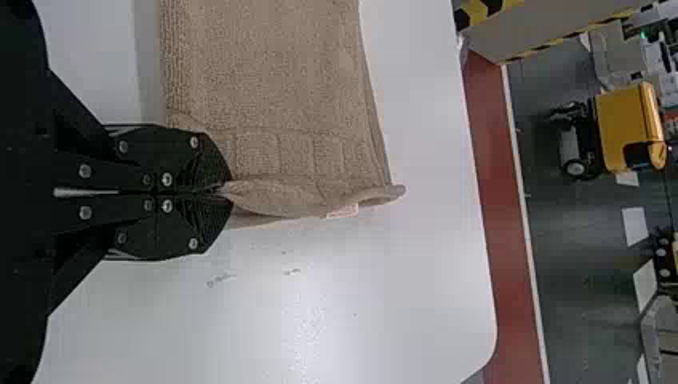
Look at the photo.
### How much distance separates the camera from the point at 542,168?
2.79 metres

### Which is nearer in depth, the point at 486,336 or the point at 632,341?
The point at 486,336

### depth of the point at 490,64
2.39 metres

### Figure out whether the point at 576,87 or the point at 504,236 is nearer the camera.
The point at 504,236

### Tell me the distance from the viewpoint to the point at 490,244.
2.05 metres

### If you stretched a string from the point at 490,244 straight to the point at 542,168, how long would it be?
1.16 metres

